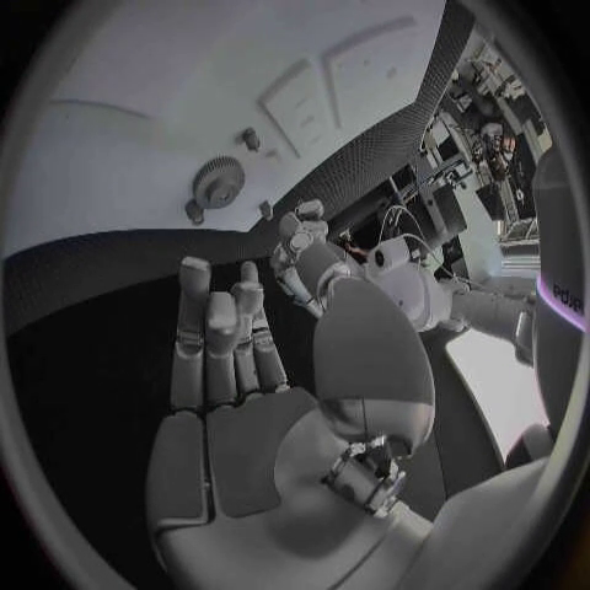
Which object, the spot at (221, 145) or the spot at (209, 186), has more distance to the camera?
the spot at (209, 186)
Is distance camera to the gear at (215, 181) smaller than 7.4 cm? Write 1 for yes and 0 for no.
0
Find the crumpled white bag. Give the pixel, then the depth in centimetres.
no crumpled white bag visible
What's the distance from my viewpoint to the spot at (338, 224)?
about 140.6 cm
